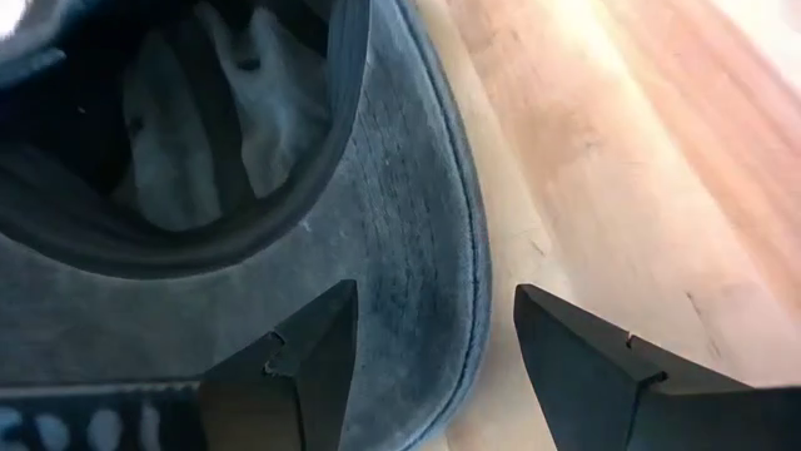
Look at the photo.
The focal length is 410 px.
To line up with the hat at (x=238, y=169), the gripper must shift left.
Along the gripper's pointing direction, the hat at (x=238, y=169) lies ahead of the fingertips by 6 cm.
